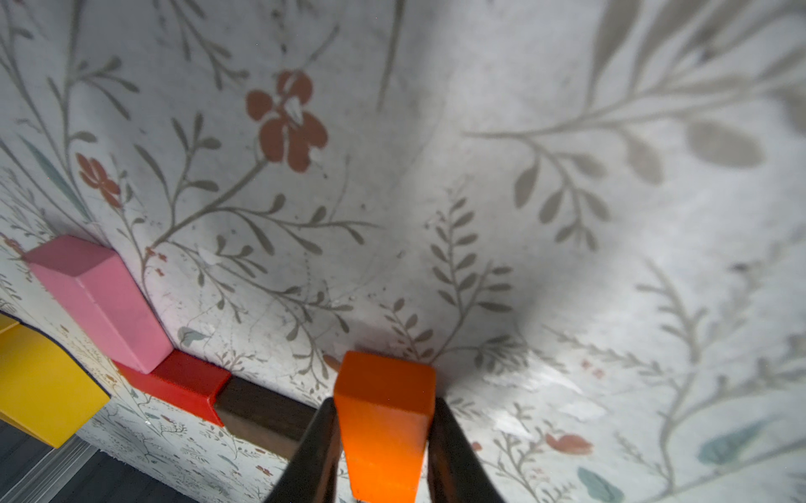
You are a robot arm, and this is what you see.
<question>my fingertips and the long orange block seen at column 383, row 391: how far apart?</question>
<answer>around 1.7 centimeters</answer>
